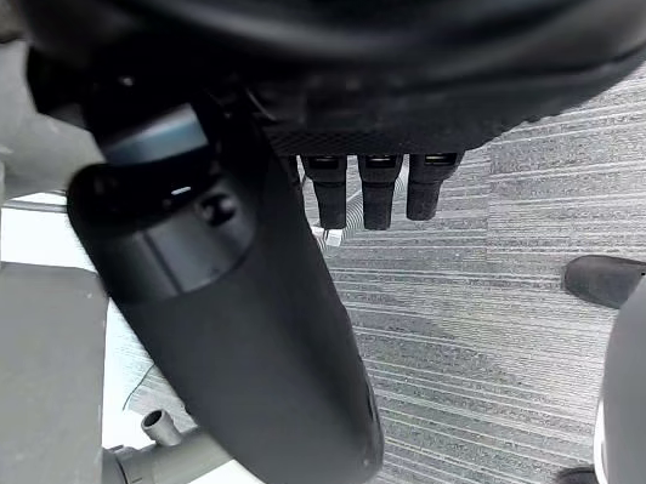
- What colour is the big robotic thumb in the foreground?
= The big robotic thumb is black.
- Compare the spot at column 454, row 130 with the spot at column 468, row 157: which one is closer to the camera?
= spot at column 454, row 130
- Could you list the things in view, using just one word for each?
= Fingers, thumb, carpet, shoe
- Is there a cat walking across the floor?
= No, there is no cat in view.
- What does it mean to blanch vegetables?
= Boil briefly, then chill in ice water
